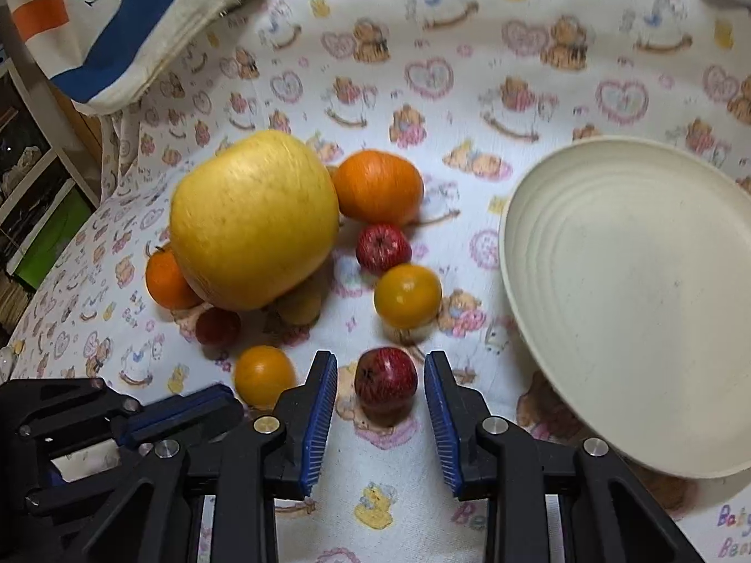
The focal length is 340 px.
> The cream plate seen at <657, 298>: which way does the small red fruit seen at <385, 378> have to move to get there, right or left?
right
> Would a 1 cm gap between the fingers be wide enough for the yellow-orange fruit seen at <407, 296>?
Nope
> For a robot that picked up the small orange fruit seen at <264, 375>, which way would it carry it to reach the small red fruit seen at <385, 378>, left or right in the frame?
right
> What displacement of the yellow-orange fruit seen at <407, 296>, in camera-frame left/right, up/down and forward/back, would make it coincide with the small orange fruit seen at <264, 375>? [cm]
6.0 left / 3.3 down / 0.7 back
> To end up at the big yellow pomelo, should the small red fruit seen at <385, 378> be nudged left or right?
left
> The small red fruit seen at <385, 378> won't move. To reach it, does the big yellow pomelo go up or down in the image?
down
